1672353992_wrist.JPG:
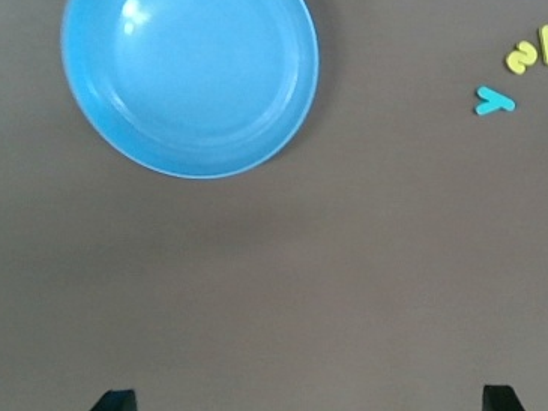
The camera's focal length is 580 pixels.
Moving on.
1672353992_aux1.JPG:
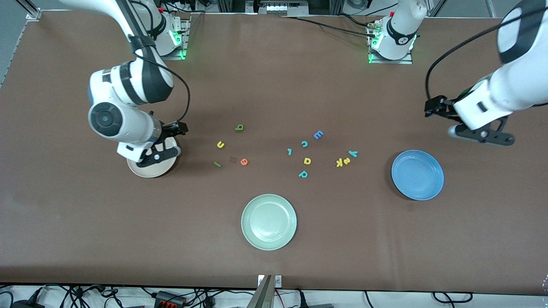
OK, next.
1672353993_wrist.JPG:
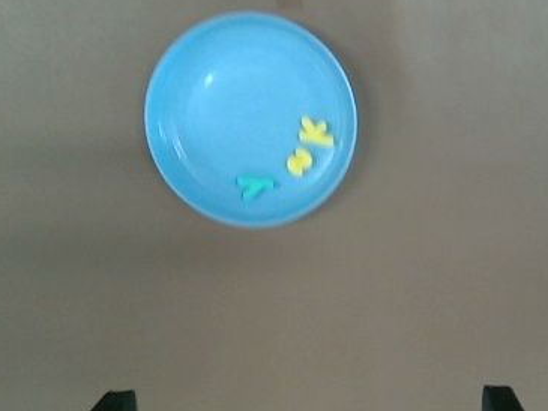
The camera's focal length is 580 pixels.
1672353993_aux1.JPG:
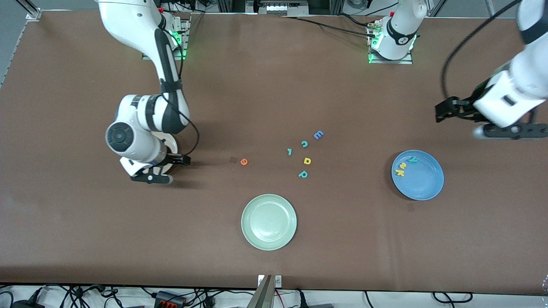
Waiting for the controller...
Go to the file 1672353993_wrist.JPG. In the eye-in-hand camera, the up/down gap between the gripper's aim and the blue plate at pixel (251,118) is 8.6 cm up.
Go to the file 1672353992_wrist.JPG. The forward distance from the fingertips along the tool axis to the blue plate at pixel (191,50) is 32.0 cm.
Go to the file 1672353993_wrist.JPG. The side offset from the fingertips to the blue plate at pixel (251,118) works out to 8.5 cm to the left.
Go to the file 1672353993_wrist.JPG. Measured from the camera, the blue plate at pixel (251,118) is 55.9 cm away.
